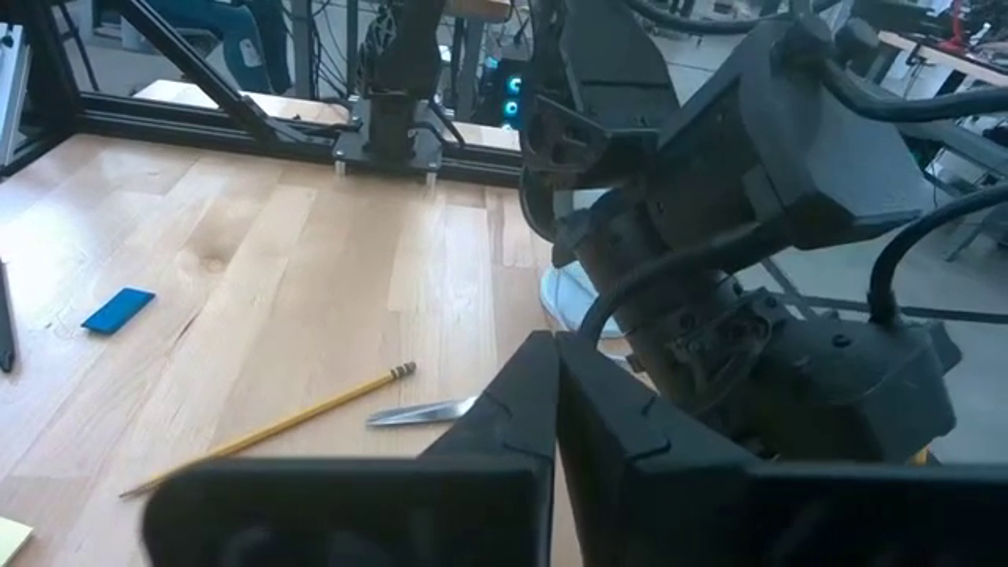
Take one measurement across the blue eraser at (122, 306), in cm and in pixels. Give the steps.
Actual size ≈ 4.6 cm
Endpoints: (93, 332), (142, 290)
Apparent size = √((142 - 93)² + (332 - 290)²) = 65 px
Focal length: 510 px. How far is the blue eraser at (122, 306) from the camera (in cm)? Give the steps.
Depth = focal length · actual size / apparent size = 510 · 4.6 / 65 = 36.1 cm
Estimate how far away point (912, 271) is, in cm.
233.7
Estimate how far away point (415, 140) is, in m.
0.628
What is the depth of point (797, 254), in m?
2.305
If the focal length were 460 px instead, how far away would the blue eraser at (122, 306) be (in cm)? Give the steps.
Depth = focal length · actual size / apparent size = 460 · 4.6 / 65 = 32.6 cm
